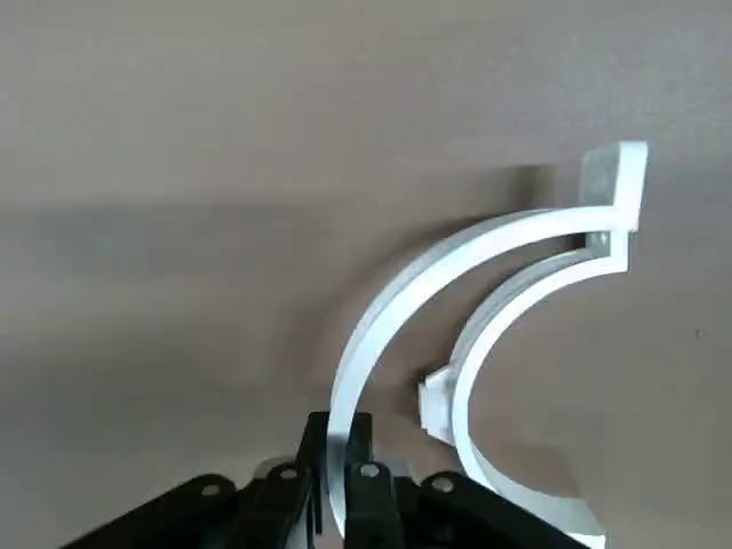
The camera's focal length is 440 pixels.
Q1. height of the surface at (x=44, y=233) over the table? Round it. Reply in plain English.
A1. It's 0 cm up.

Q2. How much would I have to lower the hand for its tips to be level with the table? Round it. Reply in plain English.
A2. I'd estimate 4 cm.

